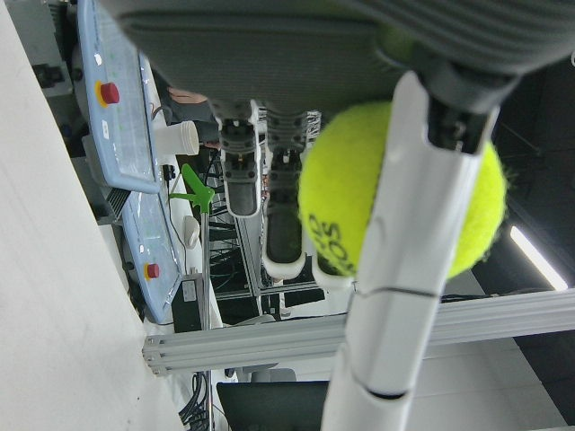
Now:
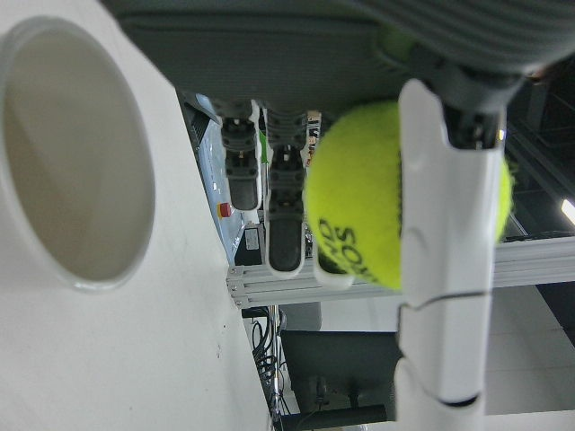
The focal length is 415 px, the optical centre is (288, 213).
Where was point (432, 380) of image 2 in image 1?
moved
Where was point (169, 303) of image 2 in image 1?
[60, 397]
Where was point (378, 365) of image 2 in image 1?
[316, 412]
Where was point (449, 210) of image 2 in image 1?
moved
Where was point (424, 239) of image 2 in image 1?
moved
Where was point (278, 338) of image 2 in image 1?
[216, 390]
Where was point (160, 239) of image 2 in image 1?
[50, 335]
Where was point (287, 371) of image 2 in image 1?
[228, 421]
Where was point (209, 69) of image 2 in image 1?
on the gripper
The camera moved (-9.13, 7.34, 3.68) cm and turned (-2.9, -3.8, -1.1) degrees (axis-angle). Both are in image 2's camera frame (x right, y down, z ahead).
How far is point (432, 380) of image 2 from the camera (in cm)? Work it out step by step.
In image 1: it moved, so can't triangulate
Depth ≈ 8.1 cm
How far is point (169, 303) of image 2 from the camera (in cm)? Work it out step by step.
In image 1: (60, 397)
Lens distortion: small
Corrected for the turn = (60, 397) rotated by (2.9, 3.8, 1.1) degrees = (96, 363)
Disparity in x = 96 - 169 = -73 px
Pixels from centre = 96 - 288 = -192 px
Depth = (focal length · move right - pixels from centre · move ahead) / disparity = (415 · (-9.13) - (-192) · 3.68) / (-73) = (-3788.95 - (-706.56)) / (-73) = -3082.39 / (-73) = 42.2 cm
